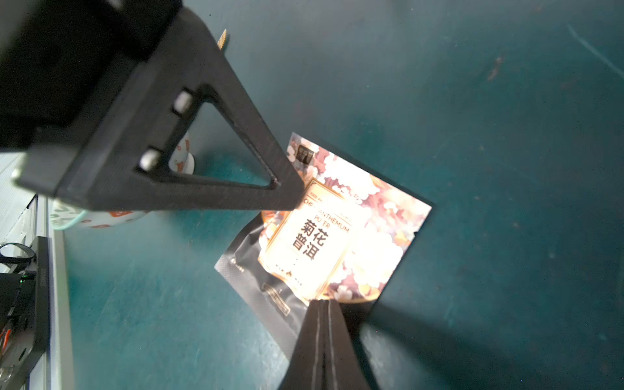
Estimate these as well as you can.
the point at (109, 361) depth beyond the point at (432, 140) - 0.045 meters
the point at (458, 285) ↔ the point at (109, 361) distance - 0.226 meters
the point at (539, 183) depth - 0.083 meters
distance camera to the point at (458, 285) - 0.083 meters
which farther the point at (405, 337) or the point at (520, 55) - the point at (520, 55)
